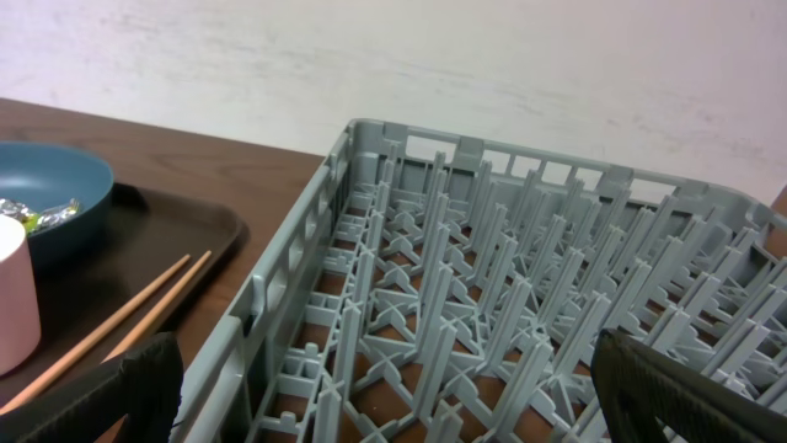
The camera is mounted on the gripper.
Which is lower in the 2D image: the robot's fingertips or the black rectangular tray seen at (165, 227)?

The robot's fingertips.

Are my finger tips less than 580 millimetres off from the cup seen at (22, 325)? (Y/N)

Y.

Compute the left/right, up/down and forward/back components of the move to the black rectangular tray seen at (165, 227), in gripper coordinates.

227 millimetres left / 101 millimetres down / 286 millimetres forward.

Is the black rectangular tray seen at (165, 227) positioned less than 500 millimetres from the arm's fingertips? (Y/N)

Y.

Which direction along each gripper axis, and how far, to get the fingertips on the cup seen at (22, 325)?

227 millimetres left / 90 millimetres down / 122 millimetres forward.

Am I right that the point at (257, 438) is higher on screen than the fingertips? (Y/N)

N.

